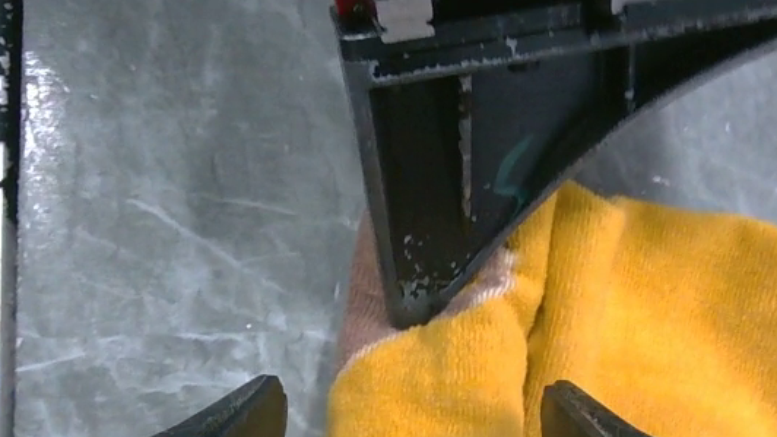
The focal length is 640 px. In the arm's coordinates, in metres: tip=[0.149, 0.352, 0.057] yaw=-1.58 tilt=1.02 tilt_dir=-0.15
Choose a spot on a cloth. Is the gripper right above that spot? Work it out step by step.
Cloth: pixel (701, 314)
Going straight down, the gripper lands at: (395, 396)
Error right in the picture ≈ 0.100 m
Error up in the picture ≈ 0.026 m
Picture right, in the arm's axes = (cos(yaw), sin(yaw)) = (cos(-1.58), sin(-1.58)) = (-0.009, -1.000)
Picture up, in the arm's axes = (-sin(yaw), cos(yaw)) = (1.000, -0.009)
Move = error right · picture right + error up · picture up = 0.100 · (-0.009, -1.000) + 0.026 · (1.000, -0.009) = (0.025, -0.100) m
Goal = tip + move = (0.149, 0.352) + (0.025, -0.100) = (0.174, 0.252) m
Distance to move = √(0.025² + (-0.100)²) = 0.103 m
Lined up (within 0.02 m)? 0.103 ≥ 0.02, so no
